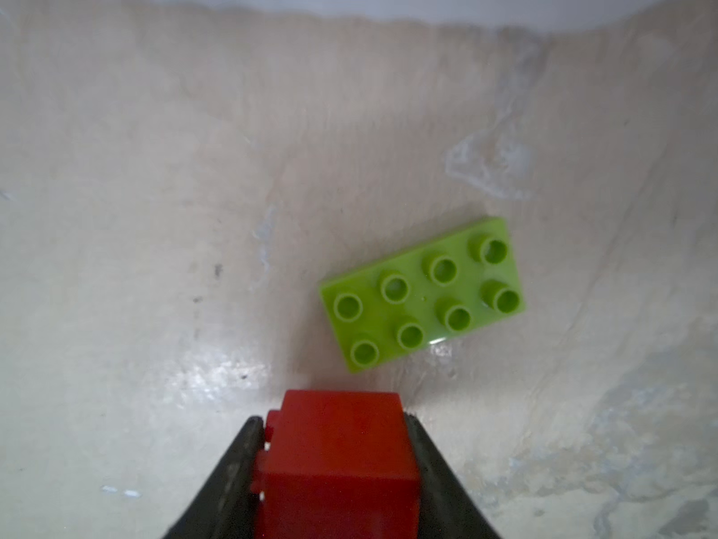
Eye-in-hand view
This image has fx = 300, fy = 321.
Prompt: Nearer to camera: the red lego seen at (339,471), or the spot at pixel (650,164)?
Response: the red lego seen at (339,471)

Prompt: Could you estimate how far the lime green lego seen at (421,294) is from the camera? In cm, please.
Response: roughly 10.4 cm

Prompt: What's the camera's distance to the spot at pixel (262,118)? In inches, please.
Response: roughly 3.8 in

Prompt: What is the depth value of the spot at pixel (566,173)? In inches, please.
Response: roughly 4.4 in

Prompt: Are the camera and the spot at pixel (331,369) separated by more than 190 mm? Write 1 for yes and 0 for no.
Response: 0

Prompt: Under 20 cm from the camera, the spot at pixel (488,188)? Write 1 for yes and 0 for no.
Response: 1

